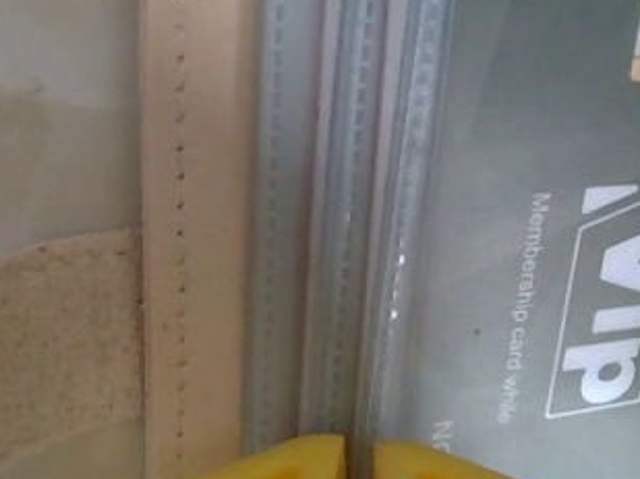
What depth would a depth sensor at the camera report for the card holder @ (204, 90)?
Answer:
7.9 centimeters.
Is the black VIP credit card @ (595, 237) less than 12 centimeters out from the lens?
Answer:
Yes.
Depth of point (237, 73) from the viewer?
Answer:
7.9 centimeters.
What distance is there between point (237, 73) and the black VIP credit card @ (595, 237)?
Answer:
4.4 centimeters.
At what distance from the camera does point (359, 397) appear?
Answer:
9.1 centimeters.
